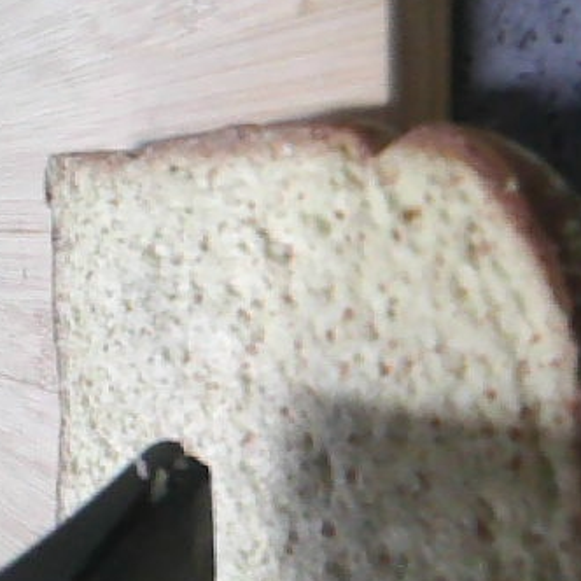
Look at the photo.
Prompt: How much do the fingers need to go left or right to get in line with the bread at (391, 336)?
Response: 0.5 cm to the left

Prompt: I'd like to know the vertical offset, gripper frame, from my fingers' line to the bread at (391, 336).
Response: 2.0 cm up

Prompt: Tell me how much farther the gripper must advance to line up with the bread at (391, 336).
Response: Around 0.9 cm

